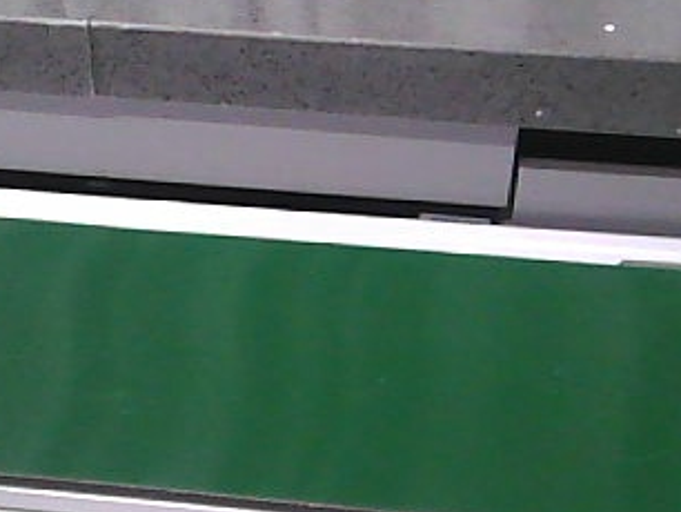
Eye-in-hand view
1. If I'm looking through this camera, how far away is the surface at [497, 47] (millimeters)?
553
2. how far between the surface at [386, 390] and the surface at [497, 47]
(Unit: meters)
0.277
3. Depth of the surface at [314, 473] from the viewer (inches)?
11.3
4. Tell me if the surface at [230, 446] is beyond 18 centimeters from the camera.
yes
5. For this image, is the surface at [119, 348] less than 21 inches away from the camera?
yes
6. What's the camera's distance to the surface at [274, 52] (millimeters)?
561
